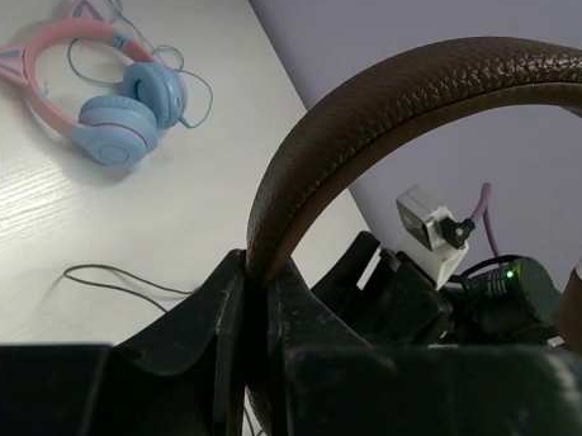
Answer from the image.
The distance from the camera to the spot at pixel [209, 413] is 7 cm.
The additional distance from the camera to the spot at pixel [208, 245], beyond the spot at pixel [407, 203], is 25 cm.
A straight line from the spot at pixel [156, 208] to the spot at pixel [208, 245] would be 9 cm long.
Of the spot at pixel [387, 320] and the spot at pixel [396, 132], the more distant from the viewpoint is the spot at pixel [387, 320].
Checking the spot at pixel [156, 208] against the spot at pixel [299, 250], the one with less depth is the spot at pixel [156, 208].
